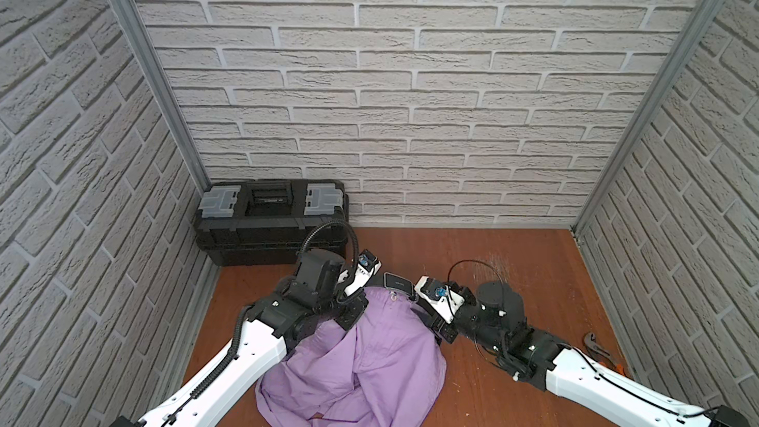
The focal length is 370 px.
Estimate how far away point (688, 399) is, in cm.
82.8
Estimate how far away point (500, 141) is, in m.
1.036
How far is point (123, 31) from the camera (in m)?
0.788
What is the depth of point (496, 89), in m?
0.922
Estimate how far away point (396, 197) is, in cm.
119.4
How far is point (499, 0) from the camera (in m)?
0.774
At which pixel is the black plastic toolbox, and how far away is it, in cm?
(236, 223), 99.8 cm
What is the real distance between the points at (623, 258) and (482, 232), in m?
0.399
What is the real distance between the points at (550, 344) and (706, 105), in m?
0.652
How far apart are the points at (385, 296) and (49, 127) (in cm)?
65.7
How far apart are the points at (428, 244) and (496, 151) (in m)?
0.343
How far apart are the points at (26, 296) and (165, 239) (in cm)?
39.2
